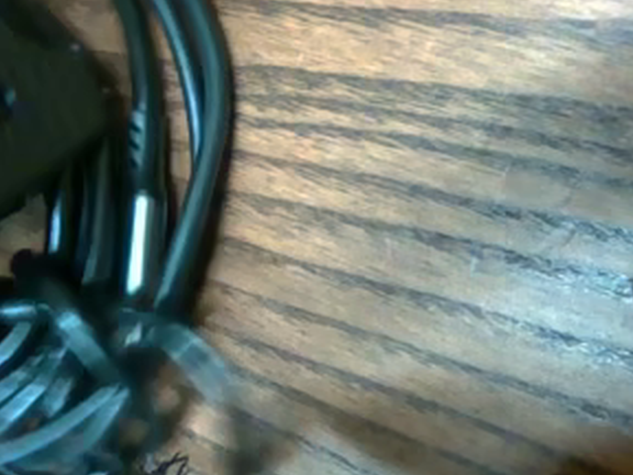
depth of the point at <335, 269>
about 11.1 cm
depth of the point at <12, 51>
about 11.7 cm
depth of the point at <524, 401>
about 9.7 cm
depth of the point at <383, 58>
about 10.6 cm
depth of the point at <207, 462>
about 12.5 cm
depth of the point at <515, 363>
about 9.7 cm
